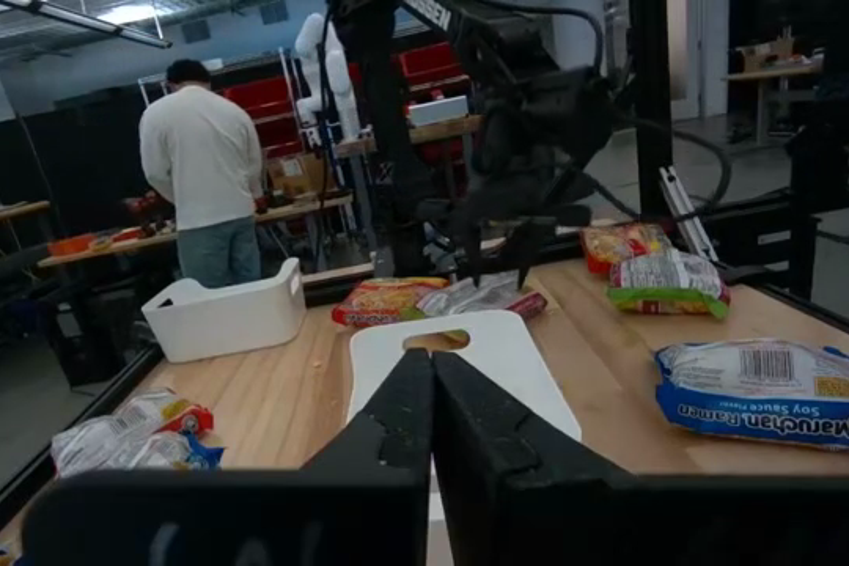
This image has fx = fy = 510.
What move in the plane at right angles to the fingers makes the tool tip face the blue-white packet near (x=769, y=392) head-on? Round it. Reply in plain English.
Before approaching the blue-white packet near (x=769, y=392), the arm must first move 24 centimetres to the right and 12 centimetres down.

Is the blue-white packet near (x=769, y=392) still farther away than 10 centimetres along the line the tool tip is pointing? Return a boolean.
True

